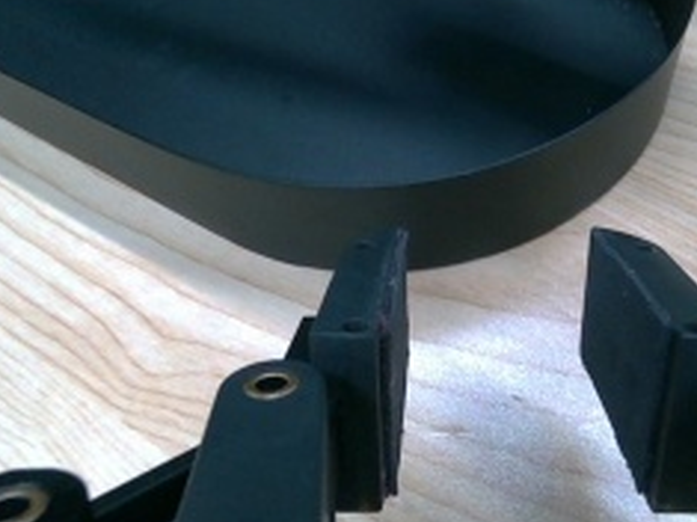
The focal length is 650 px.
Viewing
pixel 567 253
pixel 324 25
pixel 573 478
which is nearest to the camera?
pixel 573 478

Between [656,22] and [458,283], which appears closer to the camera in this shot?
[458,283]

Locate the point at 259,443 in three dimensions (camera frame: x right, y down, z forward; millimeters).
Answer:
(-8, 17, 63)

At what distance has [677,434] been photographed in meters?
0.072

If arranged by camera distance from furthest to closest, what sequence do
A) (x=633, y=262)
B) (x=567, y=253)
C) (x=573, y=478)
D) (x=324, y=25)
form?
(x=324, y=25), (x=567, y=253), (x=573, y=478), (x=633, y=262)

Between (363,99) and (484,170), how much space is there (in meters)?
0.070

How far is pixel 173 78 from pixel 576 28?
4.67 inches

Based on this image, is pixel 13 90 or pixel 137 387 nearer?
pixel 137 387

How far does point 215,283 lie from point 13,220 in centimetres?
6.1

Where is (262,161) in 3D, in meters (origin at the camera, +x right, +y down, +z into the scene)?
(-0.021, -0.026, 0.172)

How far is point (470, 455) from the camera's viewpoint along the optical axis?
0.119 meters

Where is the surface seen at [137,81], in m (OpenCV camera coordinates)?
(-0.060, -0.053, 0.199)

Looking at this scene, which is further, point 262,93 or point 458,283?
point 262,93

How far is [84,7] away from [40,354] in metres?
0.130

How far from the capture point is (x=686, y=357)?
0.068 m

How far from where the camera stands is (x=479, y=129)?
0.165 meters

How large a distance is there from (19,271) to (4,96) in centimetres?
4.8

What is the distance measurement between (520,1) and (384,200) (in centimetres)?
10.5

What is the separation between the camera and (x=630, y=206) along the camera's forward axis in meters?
0.144

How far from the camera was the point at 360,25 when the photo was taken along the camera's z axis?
0.197m

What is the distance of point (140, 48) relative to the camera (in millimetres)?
209

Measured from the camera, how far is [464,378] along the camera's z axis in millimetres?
128

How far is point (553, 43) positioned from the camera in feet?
0.583
